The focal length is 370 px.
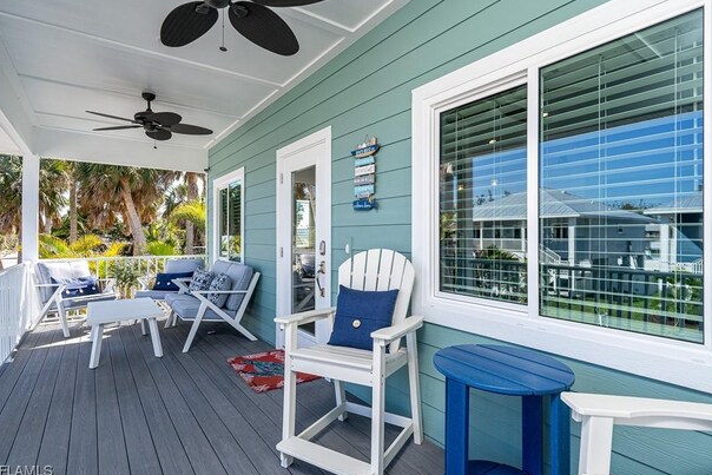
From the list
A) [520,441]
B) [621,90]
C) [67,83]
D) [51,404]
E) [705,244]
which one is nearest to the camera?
[705,244]

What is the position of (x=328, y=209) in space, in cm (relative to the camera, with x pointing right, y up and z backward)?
(-25, 25, -328)

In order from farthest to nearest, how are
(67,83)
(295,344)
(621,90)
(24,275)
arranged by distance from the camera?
(24,275) → (67,83) → (295,344) → (621,90)

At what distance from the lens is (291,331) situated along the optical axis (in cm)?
216

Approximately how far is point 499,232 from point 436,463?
1311 mm

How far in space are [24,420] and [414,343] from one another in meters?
2.66

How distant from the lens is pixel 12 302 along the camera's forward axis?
3985 millimetres

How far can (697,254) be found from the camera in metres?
1.36

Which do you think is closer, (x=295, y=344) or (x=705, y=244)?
(x=705, y=244)

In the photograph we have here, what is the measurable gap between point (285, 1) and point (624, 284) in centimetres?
203

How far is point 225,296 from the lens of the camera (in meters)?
4.46

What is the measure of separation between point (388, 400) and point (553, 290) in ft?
4.57

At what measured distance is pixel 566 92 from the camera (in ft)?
5.68

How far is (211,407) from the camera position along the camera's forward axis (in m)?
2.67

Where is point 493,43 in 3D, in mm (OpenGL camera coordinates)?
(726, 1030, -1961)

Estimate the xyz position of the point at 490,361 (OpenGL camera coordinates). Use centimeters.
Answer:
(58, -53, -160)

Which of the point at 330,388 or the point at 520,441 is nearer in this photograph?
the point at 520,441

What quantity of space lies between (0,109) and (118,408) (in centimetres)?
296

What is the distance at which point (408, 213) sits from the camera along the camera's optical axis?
247 centimetres

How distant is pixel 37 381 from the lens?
3.14 m

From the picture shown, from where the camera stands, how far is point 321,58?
3.28 m

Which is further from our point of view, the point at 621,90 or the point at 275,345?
the point at 275,345

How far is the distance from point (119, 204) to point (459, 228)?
11728 millimetres
